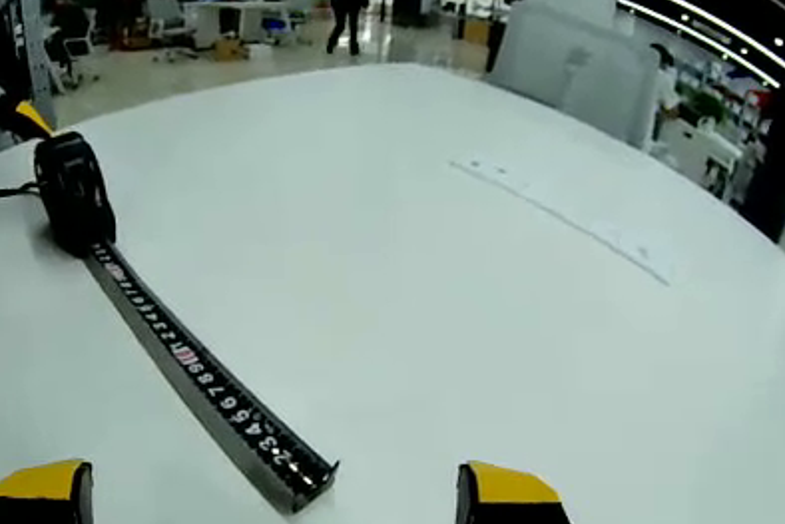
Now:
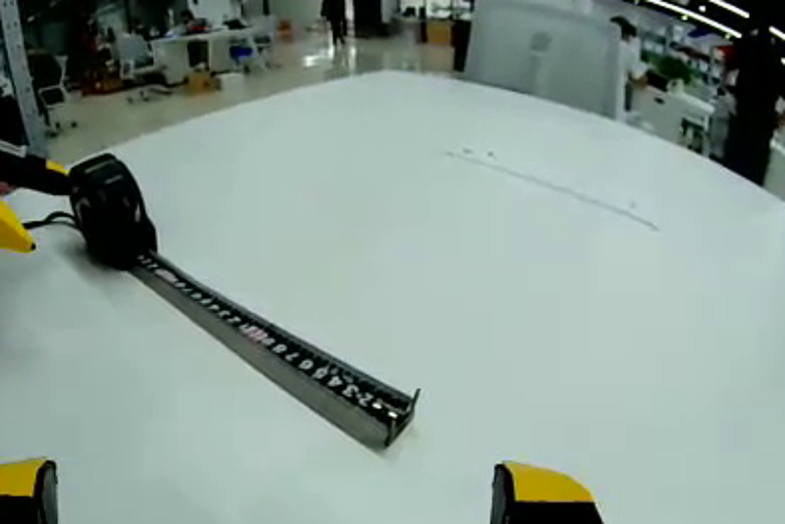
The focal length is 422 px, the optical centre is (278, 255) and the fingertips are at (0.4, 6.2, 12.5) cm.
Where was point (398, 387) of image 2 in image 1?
[322, 446]
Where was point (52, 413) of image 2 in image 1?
out of view
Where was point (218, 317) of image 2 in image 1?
[153, 330]
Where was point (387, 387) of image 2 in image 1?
[307, 447]
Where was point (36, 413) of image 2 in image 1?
out of view
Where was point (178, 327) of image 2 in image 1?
[115, 330]
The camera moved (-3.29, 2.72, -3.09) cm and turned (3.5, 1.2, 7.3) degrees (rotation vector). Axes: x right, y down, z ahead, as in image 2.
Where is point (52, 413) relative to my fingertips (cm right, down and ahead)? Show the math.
Same point in image 1: out of view, so can't triangulate
Depth by eye ≈ 20.7 cm
Right of the camera ≈ -13.0 cm
Down from the camera ≈ 9.1 cm
From the fingertips = (right, down, depth) − fingertips = (-13.0, 9.1, 20.7) − (0.4, 6.2, 12.5) = (-13.4, 2.9, 8.2) cm
Between the fingers? no
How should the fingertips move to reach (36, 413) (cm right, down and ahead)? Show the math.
Same point in image 1: out of view, so can't triangulate
Depth by eye ≈ 20.8 cm
Right of the camera ≈ -14.3 cm
Down from the camera ≈ 9.3 cm
From the fingertips = (right, down, depth) − fingertips = (-14.3, 9.3, 20.8) − (0.4, 6.2, 12.5) = (-14.7, 3.1, 8.3) cm
Between the fingers? no
